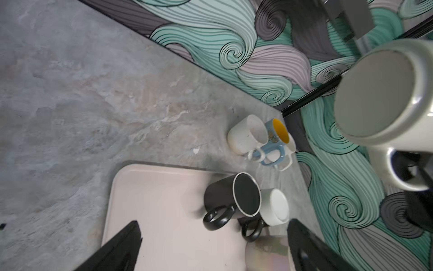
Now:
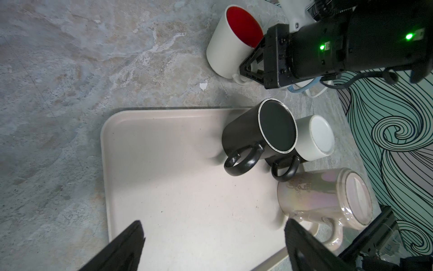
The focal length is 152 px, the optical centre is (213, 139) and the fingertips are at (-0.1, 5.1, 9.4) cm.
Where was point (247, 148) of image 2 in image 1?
[223, 208]
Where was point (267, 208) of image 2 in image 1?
[234, 267]
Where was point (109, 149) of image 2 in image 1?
[116, 192]
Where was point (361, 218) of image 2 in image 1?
out of view
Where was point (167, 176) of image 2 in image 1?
[155, 223]
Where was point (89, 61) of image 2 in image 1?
[117, 123]
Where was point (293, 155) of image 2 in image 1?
[258, 219]
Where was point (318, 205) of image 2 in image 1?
[275, 267]
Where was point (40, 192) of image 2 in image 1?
[51, 222]
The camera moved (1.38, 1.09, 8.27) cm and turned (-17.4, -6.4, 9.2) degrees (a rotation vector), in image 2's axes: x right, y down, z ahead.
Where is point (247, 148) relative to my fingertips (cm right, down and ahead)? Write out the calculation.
Same point in image 1: (223, 208)
Lens distortion: small
With the camera's turn undone = (223, 208) rotated by (17.4, 6.4, -9.2) degrees = (245, 155)
Parallax in y = 155 - 148 = 7 px, too small to triangulate
Estimated depth ≈ 22.9 cm
Right of the camera = (x - centre x) × depth / focal length = (247 - 213) × 22.9 / 152 = 5.1 cm
Down from the camera = (y - centre y) × depth / focal length = (148 - 139) × 22.9 / 152 = 1.4 cm
Offset = (right, down, depth) - fingertips = (5.1, 1.4, 22.9) - (-0.1, 5.1, 9.4) = (5.2, -3.7, 13.5) cm
Would closing now pinch that exact spot? no
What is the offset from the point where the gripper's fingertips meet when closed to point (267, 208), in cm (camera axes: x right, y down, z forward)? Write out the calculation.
Same point in image 1: (234, 267)
Lens distortion: small
With the camera's turn undone = (234, 267) rotated by (17.4, 6.4, -9.2) degrees = (261, 200)
Parallax in y = 200 - 208 = -8 px, too small to triangulate
Estimated depth ≈ 29.3 cm
Right of the camera ≈ 10.3 cm
Down from the camera ≈ 12.4 cm
Offset = (right, down, depth) - fingertips = (10.3, 12.4, 29.3) - (-0.1, 5.1, 9.4) = (10.4, 7.3, 19.9) cm
Would closing now pinch that exact spot? no
